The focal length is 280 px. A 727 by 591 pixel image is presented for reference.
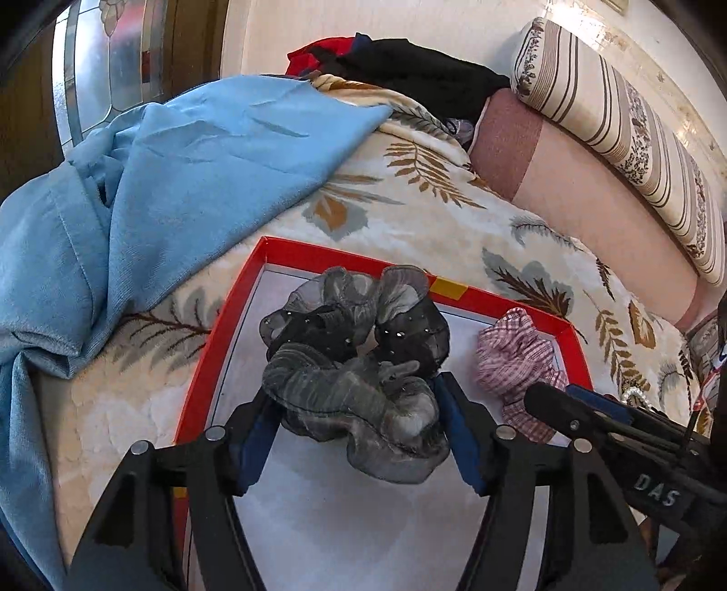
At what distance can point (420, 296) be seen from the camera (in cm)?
12.5

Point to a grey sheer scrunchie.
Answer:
[350,358]

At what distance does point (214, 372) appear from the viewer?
0.392 feet

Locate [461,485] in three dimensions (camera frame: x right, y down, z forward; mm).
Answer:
(55, 99, 124)

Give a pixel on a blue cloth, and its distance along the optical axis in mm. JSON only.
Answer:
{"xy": [136, 191], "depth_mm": 148}

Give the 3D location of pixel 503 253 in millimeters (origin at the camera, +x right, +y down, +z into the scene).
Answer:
(158, -57, 280)

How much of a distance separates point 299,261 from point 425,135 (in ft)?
1.214

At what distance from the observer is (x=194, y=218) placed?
17.5 centimetres

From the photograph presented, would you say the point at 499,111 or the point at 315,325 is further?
the point at 499,111

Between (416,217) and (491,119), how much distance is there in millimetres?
344

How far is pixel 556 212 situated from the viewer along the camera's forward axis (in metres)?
0.410

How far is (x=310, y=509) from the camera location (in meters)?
0.103

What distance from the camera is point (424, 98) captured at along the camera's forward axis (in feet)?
1.393

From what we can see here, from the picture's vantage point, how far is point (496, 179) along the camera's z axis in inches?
16.97

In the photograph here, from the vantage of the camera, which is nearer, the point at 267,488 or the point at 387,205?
the point at 267,488

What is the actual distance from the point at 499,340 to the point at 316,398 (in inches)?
4.90

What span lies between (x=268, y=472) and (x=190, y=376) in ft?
0.218

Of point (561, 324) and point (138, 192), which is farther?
point (561, 324)

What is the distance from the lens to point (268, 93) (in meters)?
0.343
